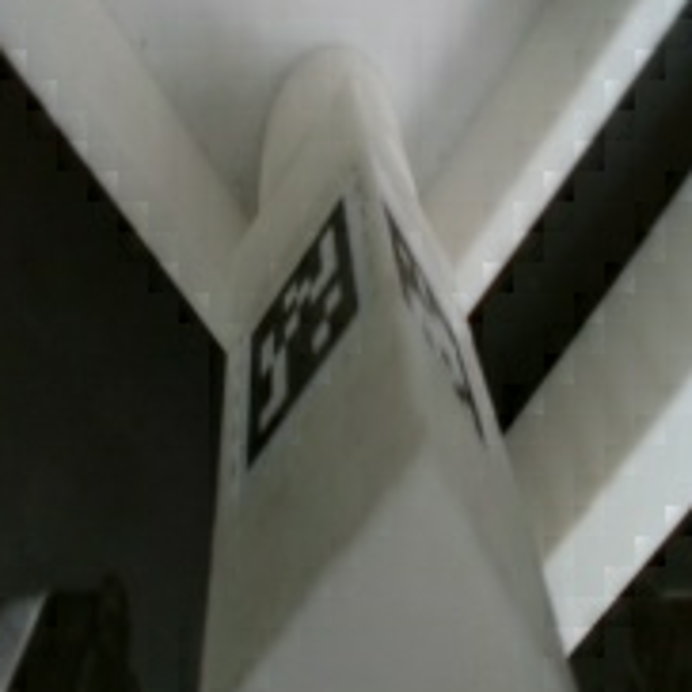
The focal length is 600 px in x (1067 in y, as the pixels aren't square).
How do the spot at pixel <36, 633> and the spot at pixel <655, 134> compare, which is closer to the camera?

The spot at pixel <36, 633>

How far do you reckon the spot at pixel <598, 192> is from the spot at pixel <598, 412>? A rough figure will do.

Around 3 cm

How far from the camera would you say the spot at pixel <207, 477> is? A rough figure will do.

Around 17 cm

Give the depth of the spot at pixel <32, 492> relative to the camera. A rough figure will do.

Around 17 cm

For the log: distance between the spot at pixel <36, 633> and the spot at pixel <655, 134>? A rough figure will do.

Around 15 cm

Where along the depth axis is the spot at pixel <55, 290>, counting from the camera? A rough figure will do.

Around 15 cm

Can you tell how far the spot at pixel <598, 412> is from the camera? A rough figure will do.

Around 15 cm

